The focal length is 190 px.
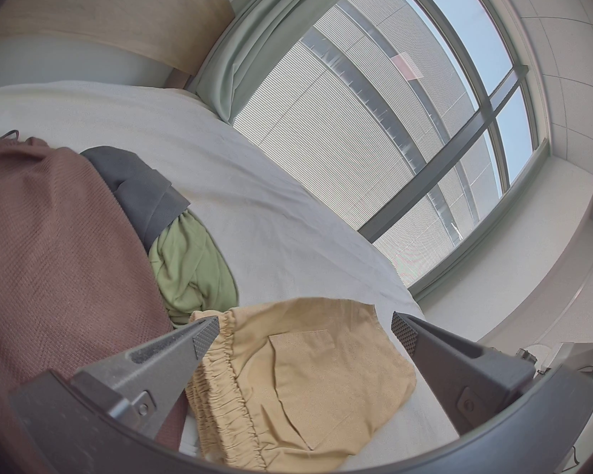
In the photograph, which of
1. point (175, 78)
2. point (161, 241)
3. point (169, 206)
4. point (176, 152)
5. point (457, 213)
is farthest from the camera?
point (457, 213)

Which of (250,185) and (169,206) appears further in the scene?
(250,185)

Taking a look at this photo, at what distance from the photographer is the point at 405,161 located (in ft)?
4.059

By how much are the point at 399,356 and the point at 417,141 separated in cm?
144.7

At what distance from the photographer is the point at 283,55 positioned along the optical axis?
0.668 m

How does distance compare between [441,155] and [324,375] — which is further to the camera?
[441,155]

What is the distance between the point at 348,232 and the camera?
1054 mm

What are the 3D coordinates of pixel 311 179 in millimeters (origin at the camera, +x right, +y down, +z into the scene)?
(103, -394, 1232)

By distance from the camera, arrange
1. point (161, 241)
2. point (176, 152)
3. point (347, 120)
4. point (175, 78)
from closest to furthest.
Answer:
point (161, 241), point (176, 152), point (175, 78), point (347, 120)

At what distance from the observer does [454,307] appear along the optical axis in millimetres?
1494

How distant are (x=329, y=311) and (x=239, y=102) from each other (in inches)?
41.04

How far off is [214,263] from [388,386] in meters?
0.361

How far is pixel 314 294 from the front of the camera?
360 millimetres

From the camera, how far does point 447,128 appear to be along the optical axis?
3.538 feet

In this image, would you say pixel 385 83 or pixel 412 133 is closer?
pixel 385 83

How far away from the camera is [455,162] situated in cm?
109.2

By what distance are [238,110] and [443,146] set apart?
5.167ft

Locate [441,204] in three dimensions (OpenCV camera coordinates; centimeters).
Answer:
(131.8, -28.0, 138.3)

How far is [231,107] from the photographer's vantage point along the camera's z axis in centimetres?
81.4

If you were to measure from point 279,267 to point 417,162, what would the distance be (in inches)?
59.40

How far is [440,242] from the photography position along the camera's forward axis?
1627mm

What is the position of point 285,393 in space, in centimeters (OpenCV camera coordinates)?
(-1.1, 15.6, 15.2)

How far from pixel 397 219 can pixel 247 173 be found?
1.275 m
